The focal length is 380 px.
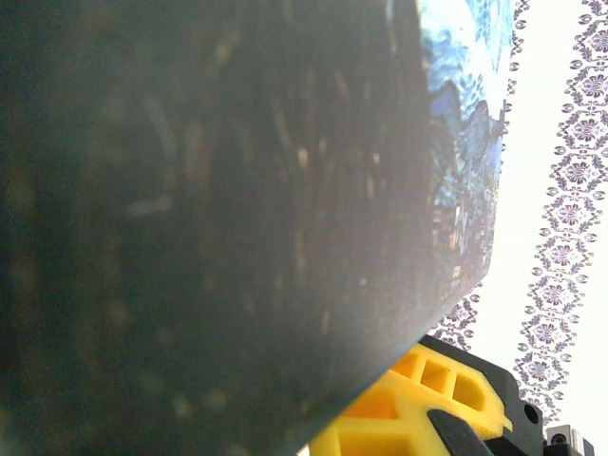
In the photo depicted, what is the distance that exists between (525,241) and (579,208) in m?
0.081

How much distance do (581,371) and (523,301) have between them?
0.399 ft

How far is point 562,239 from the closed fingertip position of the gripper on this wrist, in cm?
58.3

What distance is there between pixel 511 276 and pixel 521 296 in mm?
32

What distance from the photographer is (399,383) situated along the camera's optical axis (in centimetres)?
7.3

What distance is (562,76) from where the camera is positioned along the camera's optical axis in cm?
52.4

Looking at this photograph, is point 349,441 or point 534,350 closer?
point 349,441

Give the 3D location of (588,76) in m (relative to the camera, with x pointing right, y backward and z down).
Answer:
(0.403, -0.512, -0.214)

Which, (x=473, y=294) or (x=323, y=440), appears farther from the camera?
(x=473, y=294)

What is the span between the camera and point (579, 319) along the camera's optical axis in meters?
0.531

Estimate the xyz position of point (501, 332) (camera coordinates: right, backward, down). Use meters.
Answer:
(0.315, -0.574, 0.158)

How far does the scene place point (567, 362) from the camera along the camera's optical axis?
0.539 m

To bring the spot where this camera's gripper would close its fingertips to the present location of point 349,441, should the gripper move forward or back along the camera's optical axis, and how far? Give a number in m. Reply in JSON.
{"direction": "back", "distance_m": 0.035}

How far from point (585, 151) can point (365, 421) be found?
619 mm

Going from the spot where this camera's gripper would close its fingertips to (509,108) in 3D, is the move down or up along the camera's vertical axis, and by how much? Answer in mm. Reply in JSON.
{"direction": "up", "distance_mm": 217}

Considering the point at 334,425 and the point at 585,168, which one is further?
the point at 585,168

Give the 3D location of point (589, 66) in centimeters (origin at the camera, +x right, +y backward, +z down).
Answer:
(40.3, -51.1, -22.7)

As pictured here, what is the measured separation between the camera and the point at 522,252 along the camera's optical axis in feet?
1.824

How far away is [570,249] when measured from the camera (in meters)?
0.530

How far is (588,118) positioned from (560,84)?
61 mm

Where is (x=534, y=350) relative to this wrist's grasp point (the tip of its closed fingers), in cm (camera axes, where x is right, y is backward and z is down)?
(35.6, -46.3, 14.5)

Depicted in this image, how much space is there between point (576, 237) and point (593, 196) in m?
0.062

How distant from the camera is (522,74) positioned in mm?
546

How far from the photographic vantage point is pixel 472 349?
1.942ft

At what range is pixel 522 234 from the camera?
21.84 inches
